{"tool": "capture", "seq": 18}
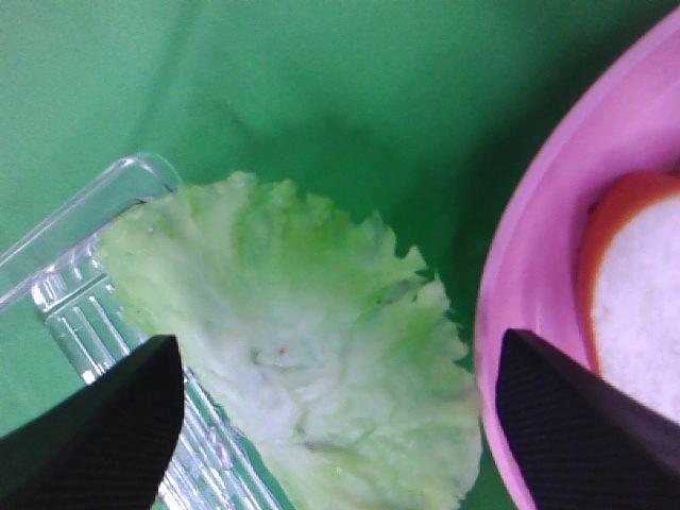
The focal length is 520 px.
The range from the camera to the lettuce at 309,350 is 5.2 inches.
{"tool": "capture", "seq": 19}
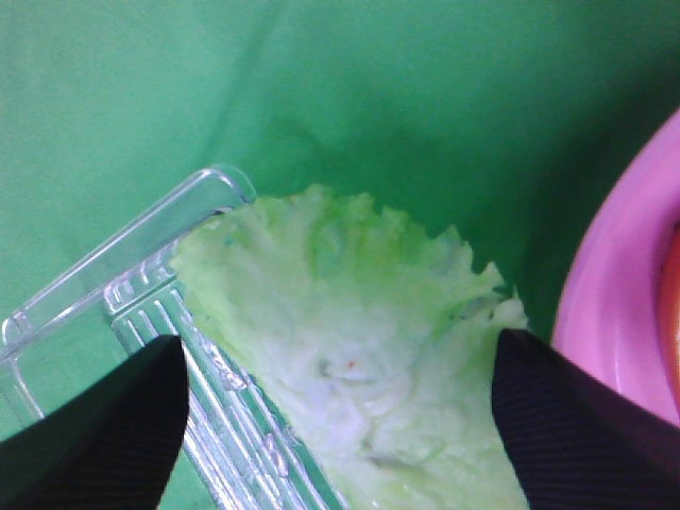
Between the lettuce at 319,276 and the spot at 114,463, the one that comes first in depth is the spot at 114,463.
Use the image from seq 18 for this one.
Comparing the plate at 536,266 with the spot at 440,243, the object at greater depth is the spot at 440,243.
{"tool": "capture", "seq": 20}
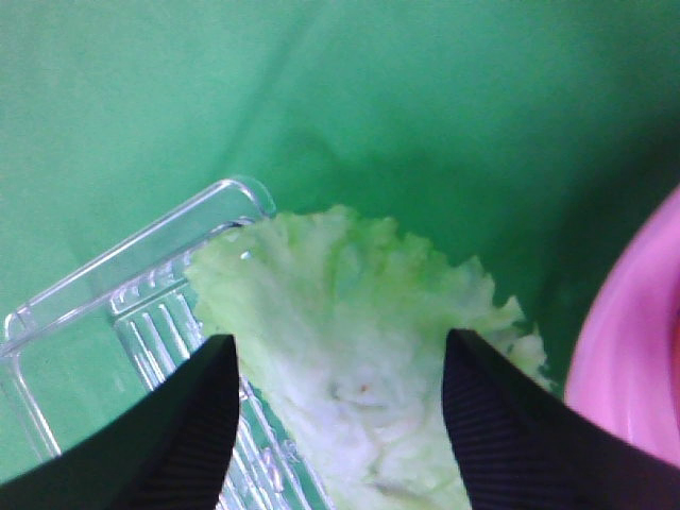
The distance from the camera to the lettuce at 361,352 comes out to 5.1 inches.
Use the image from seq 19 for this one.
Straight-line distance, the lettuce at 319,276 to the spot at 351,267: 0.3 inches.
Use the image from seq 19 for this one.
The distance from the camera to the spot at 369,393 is 5.2 inches.
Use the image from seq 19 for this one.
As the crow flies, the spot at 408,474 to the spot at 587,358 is 2.2 inches.
